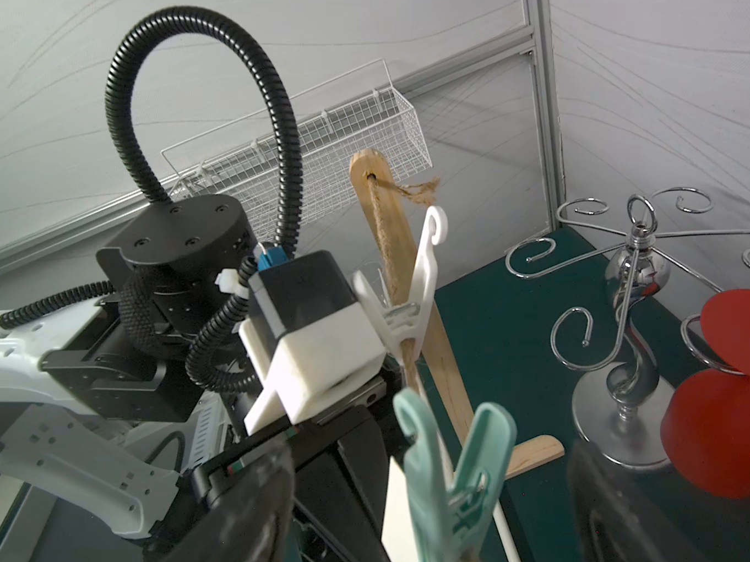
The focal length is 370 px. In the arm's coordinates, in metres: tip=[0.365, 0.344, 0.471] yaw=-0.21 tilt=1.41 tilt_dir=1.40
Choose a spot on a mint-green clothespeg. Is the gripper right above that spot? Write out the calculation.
Mint-green clothespeg: at (449, 514)
Spot straight below the gripper: (429, 466)
Offset right in the image: about 0.003 m
Offset up in the image: about -0.006 m
Image right, in the arm's axes = (cos(yaw), sin(yaw)) = (cos(-0.21), sin(-0.21)) = (0.978, -0.208)
Image up, in the arm's axes = (-sin(yaw), cos(yaw)) = (0.208, 0.978)
Move = offset right * image right + offset up * image up = 0.003 * (0.978, -0.208) + (-0.006) * (0.208, 0.978) = (0.002, -0.006) m
Goal = tip + move = (0.365, 0.344) + (0.002, -0.006) = (0.367, 0.338) m
Distance to move = sqrt(0.002^2 + (-0.006)^2) = 0.006 m
Lined up (within 0.02 m)? 0.006 < 0.02, so yes
